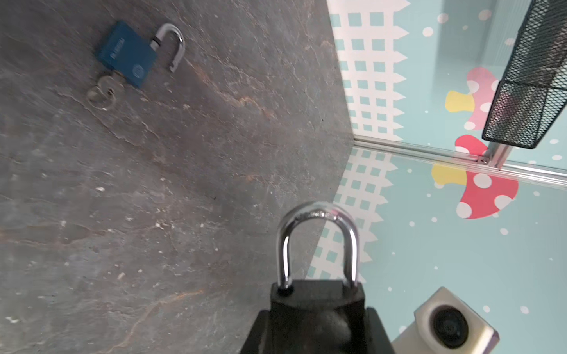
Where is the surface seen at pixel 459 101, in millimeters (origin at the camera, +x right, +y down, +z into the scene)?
(452, -181, 622)

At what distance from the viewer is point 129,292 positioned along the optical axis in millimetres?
295

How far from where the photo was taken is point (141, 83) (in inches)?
9.84

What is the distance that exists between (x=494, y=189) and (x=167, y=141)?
2.780ft

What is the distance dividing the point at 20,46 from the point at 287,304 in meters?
0.24

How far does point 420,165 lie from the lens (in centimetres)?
81.9

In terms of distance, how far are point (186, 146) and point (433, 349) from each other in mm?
293

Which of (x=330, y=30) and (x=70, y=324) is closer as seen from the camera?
(x=70, y=324)

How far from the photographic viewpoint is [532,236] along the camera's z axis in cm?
61.4

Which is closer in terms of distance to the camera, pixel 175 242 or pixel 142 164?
pixel 142 164

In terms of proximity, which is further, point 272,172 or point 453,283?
point 453,283

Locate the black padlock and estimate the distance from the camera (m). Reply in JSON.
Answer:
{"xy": [316, 295], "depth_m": 0.087}

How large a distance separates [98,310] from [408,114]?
77.0 centimetres

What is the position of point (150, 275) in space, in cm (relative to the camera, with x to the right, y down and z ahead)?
(-14.6, 10.3, 31.2)

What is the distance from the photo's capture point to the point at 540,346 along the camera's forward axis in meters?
0.52

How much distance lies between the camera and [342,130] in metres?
0.77

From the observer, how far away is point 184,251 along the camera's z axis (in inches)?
13.64

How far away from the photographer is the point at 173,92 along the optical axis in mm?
290
